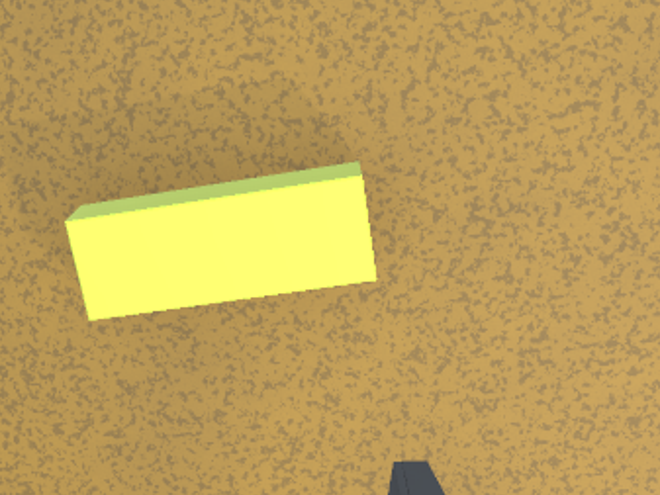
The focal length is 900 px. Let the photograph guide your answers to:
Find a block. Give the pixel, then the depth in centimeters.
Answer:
(224,241), 23.9 centimeters

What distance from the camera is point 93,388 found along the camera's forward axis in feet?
0.89

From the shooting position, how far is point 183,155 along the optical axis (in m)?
0.25

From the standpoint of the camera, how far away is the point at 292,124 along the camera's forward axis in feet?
0.82

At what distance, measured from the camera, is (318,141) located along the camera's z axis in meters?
0.25

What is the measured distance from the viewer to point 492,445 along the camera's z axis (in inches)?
10.99

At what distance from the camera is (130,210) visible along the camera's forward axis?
0.780 ft

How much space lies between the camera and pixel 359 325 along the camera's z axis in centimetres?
26.7
